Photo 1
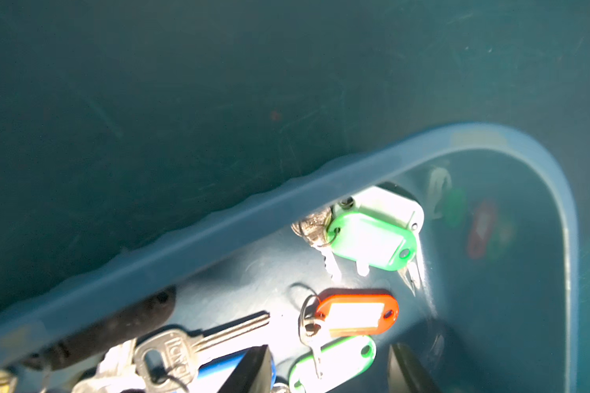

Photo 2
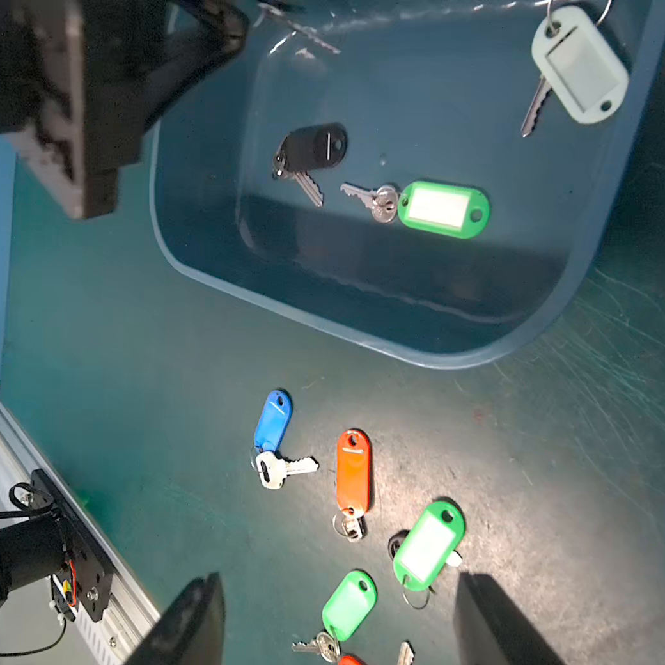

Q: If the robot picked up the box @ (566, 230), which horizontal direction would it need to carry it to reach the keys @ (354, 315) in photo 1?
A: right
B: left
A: B
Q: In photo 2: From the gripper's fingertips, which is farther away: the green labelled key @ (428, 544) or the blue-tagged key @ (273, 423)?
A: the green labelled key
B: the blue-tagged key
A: B
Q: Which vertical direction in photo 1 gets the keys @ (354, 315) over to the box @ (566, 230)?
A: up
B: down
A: A
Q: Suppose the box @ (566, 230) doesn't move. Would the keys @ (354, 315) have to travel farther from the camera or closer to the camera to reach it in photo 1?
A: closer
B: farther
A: A
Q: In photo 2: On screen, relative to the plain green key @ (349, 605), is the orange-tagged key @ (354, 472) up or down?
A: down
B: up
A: B
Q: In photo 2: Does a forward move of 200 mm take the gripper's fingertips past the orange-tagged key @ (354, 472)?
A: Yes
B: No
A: A
